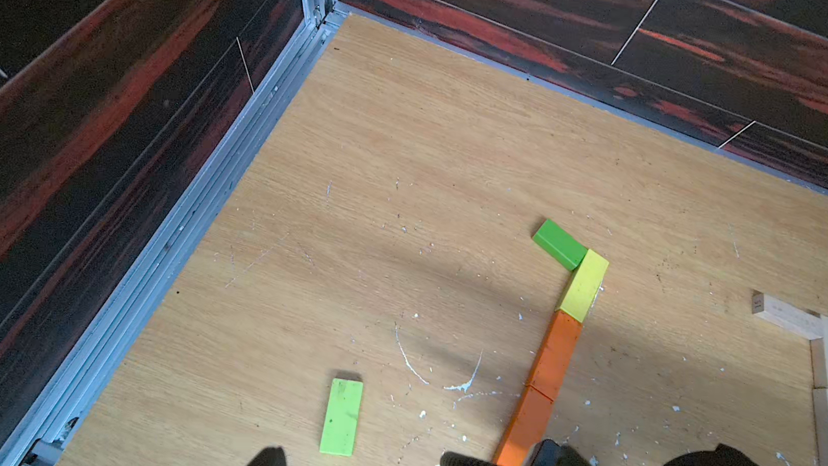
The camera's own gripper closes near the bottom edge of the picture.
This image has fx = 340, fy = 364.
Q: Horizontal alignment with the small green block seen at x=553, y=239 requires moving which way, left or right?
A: right
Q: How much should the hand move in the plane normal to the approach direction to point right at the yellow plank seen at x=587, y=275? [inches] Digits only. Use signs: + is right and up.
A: (8.3, -4.0)
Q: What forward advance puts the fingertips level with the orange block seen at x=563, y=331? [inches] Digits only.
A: 9.7
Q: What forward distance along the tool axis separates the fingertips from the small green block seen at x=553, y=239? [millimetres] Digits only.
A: 326
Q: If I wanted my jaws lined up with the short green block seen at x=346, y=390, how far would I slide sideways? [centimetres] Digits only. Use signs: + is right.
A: -6.0
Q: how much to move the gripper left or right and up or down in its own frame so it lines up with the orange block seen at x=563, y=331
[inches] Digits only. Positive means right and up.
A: (6.7, -5.5)
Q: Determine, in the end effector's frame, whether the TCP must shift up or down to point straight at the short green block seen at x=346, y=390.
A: down
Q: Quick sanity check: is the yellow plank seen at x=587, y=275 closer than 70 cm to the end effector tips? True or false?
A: True.
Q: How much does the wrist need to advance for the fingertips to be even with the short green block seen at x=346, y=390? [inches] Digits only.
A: 7.1
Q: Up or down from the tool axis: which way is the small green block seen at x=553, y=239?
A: down
